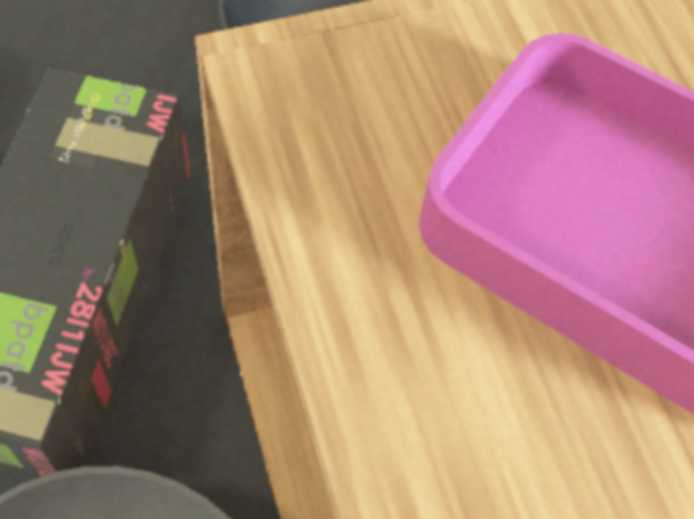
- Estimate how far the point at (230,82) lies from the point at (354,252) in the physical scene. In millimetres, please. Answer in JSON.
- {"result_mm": 74}
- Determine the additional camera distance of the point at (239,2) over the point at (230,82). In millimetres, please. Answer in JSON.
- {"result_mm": 264}
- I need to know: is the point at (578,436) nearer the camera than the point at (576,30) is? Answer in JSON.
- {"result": true}
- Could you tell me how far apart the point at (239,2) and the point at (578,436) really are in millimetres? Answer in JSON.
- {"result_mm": 394}
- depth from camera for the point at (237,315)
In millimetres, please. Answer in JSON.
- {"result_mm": 503}
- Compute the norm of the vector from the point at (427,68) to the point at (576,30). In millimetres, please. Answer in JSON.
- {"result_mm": 55}
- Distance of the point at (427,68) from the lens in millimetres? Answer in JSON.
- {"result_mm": 323}
